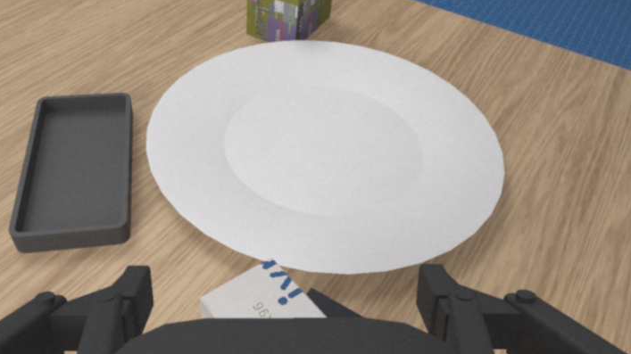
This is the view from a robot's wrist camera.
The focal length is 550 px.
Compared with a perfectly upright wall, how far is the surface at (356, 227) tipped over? 73°.
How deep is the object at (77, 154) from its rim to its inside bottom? 1.2 centimetres.
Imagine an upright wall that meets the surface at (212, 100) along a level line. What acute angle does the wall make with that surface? 78°.
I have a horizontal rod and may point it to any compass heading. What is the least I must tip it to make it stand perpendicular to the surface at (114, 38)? 90°.
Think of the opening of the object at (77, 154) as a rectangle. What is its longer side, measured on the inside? 13.3 centimetres.
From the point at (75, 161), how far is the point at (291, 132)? 15.8 centimetres.
